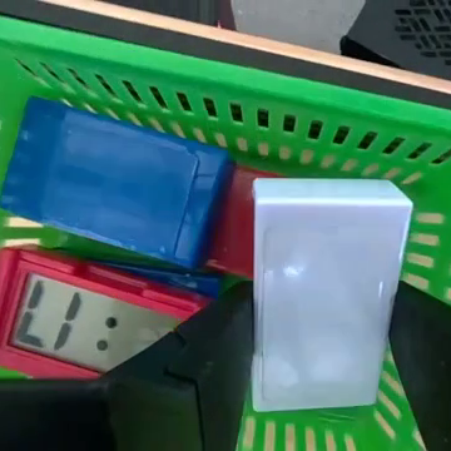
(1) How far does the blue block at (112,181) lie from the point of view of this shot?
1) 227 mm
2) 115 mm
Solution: 2
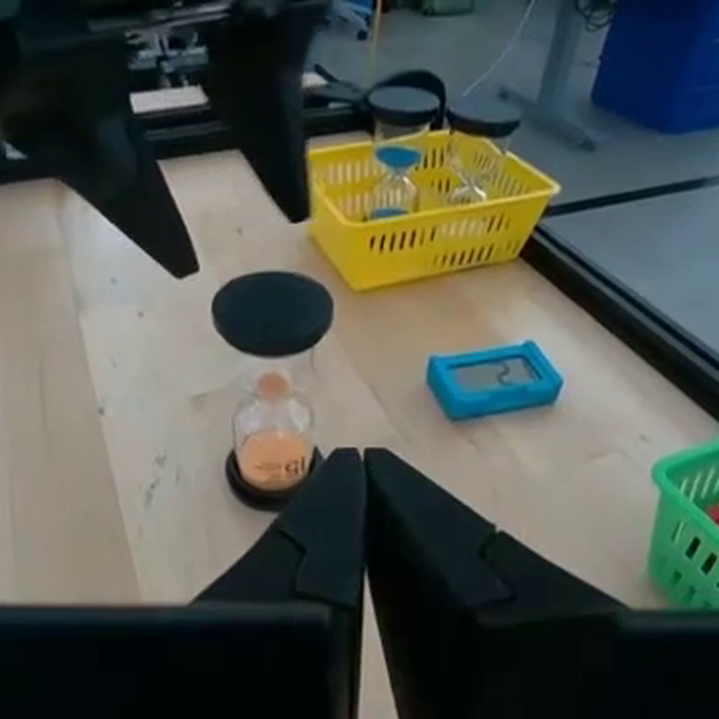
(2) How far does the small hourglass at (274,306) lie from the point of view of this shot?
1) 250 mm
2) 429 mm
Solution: 1
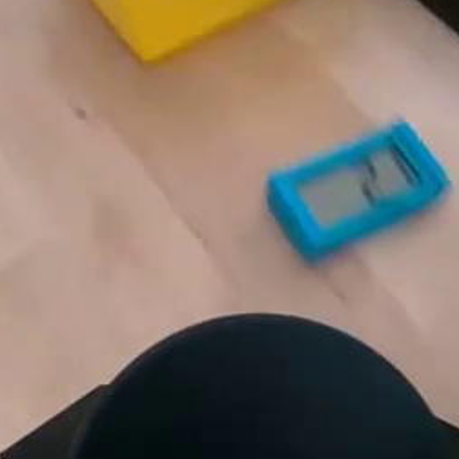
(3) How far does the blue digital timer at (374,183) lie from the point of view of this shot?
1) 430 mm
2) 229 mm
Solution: 2
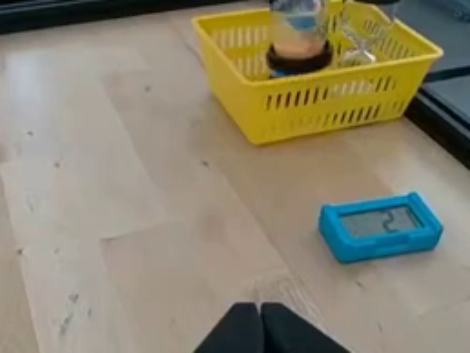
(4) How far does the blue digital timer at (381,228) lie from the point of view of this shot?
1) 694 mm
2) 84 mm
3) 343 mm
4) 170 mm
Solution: 3
